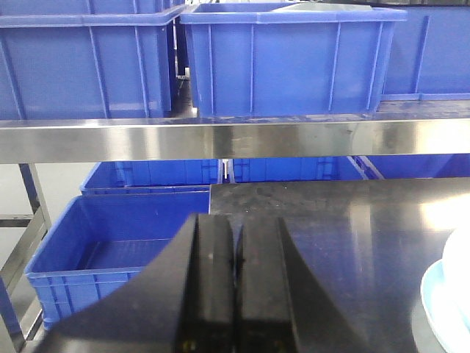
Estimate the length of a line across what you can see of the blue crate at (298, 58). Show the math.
True size ≈ 32.4 cm
Opposite edges: (188, 60), (387, 58)
Size in pixels = √((387 − 188)² + (60 − 58)²) = 199 px
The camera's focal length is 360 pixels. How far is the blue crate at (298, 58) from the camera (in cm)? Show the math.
Depth = focal length × true size ÷ size in pixels = 360 × 32.4 ÷ 199 = 58.6 cm
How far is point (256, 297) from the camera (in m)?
0.078
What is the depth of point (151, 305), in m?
0.068
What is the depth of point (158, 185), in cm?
135.4
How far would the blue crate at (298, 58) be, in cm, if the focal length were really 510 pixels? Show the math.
Depth = focal length × true size ÷ size in pixels = 510 × 32.4 ÷ 199 = 83.0 cm
